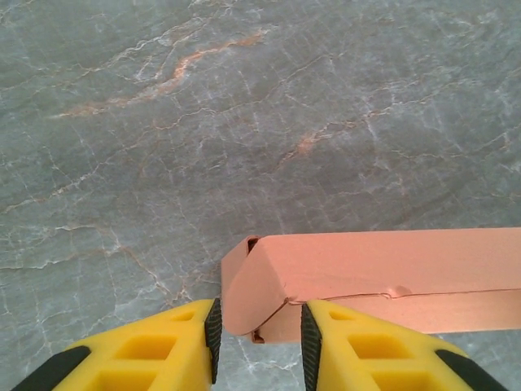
Input: How far forward along the approach axis does the paper box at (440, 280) sit relative to the gripper's fingertips, in cm? Roughly is fine. Number only.
Output: 2
Input: Find the left/right offset of the paper box relative to the tips of the gripper. I need it in cm. Roughly is fine.
Output: 6 right
